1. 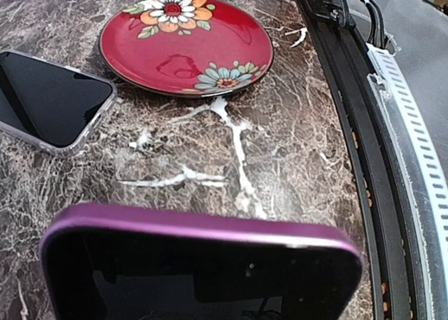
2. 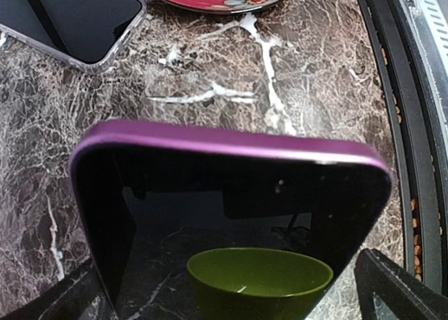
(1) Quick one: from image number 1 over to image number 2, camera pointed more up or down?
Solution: down
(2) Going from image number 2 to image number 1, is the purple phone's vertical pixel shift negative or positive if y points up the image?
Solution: negative
